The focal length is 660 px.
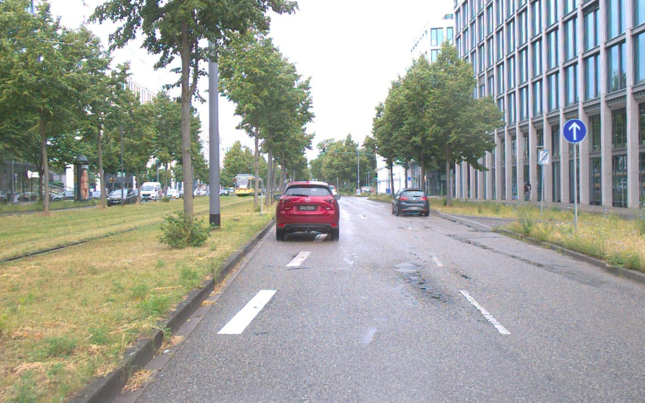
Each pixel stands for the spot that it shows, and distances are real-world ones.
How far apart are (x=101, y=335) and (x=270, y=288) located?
4466 mm

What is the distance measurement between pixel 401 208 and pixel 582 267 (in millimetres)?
22008

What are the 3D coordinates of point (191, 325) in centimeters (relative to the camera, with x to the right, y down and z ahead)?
(-143, 129, 731)

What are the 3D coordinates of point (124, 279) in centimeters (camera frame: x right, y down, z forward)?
(-281, 106, 949)

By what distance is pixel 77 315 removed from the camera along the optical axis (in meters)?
7.04

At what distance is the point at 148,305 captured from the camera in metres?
7.07

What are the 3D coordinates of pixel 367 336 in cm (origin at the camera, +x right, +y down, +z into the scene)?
(47, 132, 683)

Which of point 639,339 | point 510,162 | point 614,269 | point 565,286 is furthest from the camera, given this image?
point 510,162

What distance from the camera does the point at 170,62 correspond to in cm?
1569

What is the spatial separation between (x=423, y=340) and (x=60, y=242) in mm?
12754

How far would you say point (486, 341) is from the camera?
657 centimetres

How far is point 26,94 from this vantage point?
104 ft

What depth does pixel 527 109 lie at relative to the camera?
6231cm

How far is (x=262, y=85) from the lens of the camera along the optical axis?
3383 cm

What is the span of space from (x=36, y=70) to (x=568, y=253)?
27.7 m

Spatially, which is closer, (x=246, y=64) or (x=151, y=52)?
(x=151, y=52)

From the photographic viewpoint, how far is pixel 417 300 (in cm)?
902

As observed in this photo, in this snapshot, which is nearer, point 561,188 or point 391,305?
point 391,305

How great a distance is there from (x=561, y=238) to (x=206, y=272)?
33.3 ft

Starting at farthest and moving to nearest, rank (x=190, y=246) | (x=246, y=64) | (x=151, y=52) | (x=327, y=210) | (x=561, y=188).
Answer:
(x=561, y=188) → (x=246, y=64) → (x=327, y=210) → (x=151, y=52) → (x=190, y=246)

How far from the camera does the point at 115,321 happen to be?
6.65 metres

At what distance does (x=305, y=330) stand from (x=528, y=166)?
57.3 m

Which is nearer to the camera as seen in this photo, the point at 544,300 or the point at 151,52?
the point at 544,300
